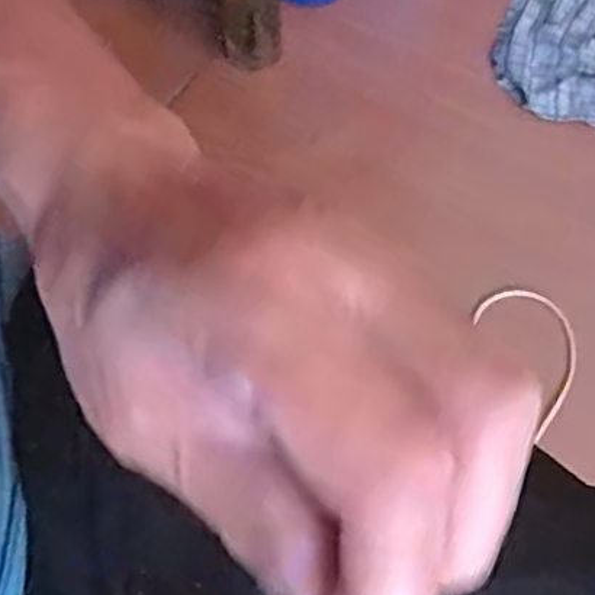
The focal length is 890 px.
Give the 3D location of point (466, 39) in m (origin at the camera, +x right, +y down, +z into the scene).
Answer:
(0.203, -0.308, 1.023)

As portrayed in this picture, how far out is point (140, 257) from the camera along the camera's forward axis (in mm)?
203

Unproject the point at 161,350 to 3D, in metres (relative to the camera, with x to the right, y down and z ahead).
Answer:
(-0.029, 0.011, 0.200)

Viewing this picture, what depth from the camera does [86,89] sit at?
26.2cm

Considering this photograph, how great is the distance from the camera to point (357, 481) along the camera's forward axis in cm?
17.0

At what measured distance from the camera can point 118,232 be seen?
0.216m

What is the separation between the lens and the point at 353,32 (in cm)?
102.9

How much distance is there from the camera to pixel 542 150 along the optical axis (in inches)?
37.68

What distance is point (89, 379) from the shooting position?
218 millimetres

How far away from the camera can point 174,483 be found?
0.214 metres

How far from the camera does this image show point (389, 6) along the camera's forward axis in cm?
104.1

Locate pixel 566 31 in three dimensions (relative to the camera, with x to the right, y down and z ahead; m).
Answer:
(0.321, -0.316, 1.008)
